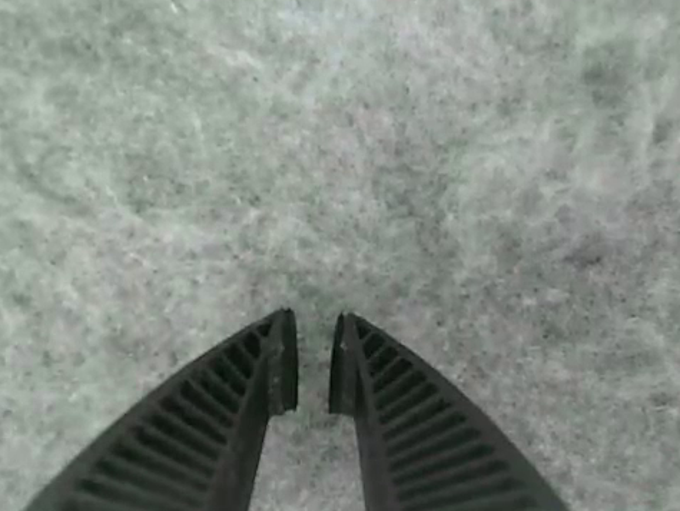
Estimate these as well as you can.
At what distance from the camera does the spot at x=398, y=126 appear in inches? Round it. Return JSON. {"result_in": 5}
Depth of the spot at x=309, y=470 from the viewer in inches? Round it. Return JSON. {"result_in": 5}
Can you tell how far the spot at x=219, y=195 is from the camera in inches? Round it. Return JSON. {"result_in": 5}
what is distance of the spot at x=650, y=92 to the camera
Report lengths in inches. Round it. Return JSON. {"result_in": 5}
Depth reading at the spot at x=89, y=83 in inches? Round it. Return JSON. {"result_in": 5}
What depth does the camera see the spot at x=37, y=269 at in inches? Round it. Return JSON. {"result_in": 5}
